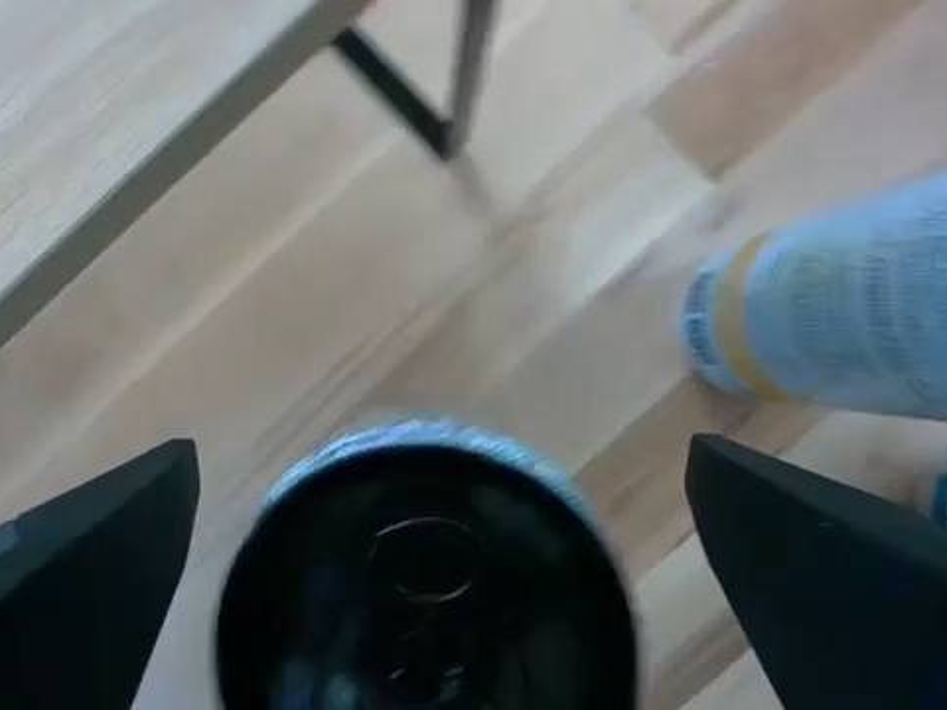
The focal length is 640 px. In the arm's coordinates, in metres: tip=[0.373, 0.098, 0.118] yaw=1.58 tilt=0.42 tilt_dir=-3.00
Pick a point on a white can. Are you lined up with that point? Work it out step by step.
White can: pixel (843, 316)
Going straight down, the gripper lands at: (430, 434)
Gap right in the picture ≈ 0.090 m
Gap up in the picture ≈ 0.030 m
Picture right, in the arm's axes = (cos(yaw), sin(yaw)) = (cos(1.58), sin(1.58)) = (-0.009, 1.000)
Picture up, in the arm's axes = (-sin(yaw), cos(yaw)) = (-1.000, -0.009)
Move = gap right × picture right + gap up × picture up = 0.090 × (-0.009, 1.000) + 0.030 × (-1.000, -0.009) = (-0.031, 0.090) m
Target = tip + move = (0.373, 0.098) + (-0.031, 0.090) = (0.342, 0.188) m
Distance to move = √((-0.031)² + 0.090²) = 0.095 m
Lined up (within 0.02 m)? 0.095 ≥ 0.02, so no
